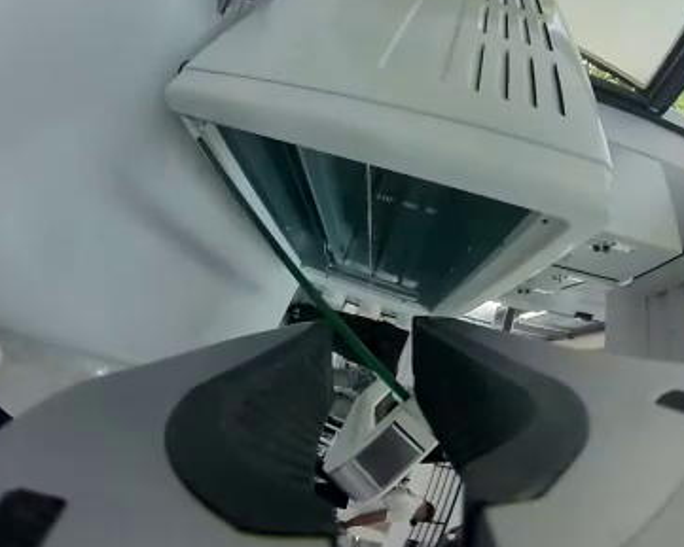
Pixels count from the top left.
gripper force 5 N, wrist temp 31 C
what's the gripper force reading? The gripper force reads 5 N.
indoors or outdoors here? Indoors, in a pale-walled room
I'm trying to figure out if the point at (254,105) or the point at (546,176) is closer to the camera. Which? The point at (546,176)
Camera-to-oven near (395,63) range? 124 millimetres
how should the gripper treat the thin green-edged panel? Move it slowly with a light grip and don't twist it, since it could crack if it's glass.
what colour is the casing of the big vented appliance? Its casing is white.
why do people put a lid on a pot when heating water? A lid traps heat and steam, so the water boils faster.
